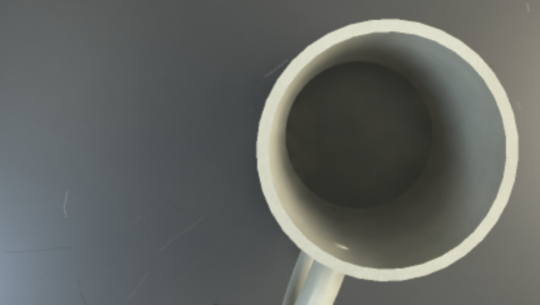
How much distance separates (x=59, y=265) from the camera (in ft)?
0.905

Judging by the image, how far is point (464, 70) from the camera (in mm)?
168

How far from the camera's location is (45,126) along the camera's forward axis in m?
0.272

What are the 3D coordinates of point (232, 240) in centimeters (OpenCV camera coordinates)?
(-1.5, 3.6, 27.0)

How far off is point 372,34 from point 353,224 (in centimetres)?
8.3

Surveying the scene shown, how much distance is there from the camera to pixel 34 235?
0.276 meters

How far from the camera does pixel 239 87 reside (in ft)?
0.872

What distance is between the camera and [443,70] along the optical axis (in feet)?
0.619

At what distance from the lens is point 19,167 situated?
0.274 meters

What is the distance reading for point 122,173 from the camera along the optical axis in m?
0.271

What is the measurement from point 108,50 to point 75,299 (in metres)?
0.103

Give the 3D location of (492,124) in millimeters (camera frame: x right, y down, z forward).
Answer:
(59, -7, 168)
